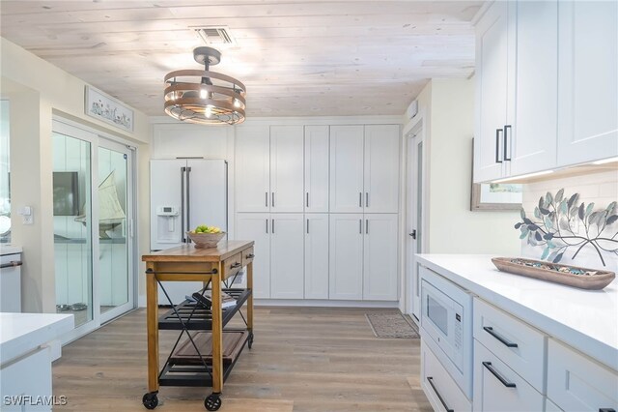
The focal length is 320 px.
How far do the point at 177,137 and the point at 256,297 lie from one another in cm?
233

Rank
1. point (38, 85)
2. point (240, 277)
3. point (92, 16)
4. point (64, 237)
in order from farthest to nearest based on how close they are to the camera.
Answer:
point (240, 277) → point (64, 237) → point (38, 85) → point (92, 16)

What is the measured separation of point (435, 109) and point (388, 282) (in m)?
2.21

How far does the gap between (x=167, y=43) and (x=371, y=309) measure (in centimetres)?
355

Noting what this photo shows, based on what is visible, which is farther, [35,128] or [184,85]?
[35,128]

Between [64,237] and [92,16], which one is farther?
[64,237]

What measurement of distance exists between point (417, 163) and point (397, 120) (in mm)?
717

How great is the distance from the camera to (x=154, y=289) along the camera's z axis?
79.0 inches

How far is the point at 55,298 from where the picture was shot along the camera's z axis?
281 centimetres

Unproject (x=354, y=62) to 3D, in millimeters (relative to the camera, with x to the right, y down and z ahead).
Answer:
(370, -1156, 2594)

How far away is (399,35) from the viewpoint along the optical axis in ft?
7.14

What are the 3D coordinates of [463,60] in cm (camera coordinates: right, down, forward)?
(121, -114, 252)

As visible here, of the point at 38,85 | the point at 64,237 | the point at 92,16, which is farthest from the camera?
the point at 64,237

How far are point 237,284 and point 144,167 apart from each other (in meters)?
1.94

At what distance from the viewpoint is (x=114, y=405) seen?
210 centimetres

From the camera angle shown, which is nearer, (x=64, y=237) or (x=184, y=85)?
(x=184, y=85)

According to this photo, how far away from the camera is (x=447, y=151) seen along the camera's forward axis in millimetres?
2855

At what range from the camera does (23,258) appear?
2578 millimetres

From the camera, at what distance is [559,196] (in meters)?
1.74

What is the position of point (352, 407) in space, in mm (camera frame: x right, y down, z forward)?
(284, 1299, 2076)

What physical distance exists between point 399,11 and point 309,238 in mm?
2809

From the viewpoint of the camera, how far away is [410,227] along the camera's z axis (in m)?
3.90

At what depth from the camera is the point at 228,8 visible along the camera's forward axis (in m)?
1.87
